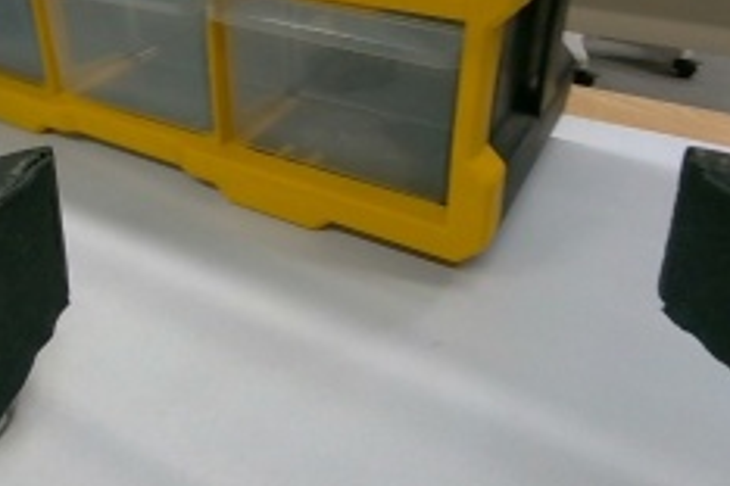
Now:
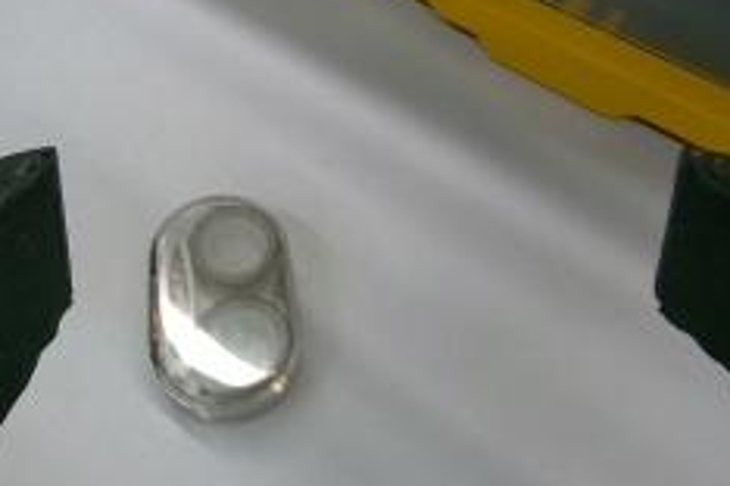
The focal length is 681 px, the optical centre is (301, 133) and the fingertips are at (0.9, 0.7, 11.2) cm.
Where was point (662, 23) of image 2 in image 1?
[348, 156]
